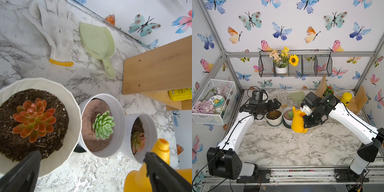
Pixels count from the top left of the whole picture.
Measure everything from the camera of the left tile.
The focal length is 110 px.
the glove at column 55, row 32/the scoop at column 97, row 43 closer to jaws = glove
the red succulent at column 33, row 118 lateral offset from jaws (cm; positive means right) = -9
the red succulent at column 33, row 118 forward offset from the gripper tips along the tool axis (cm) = 8
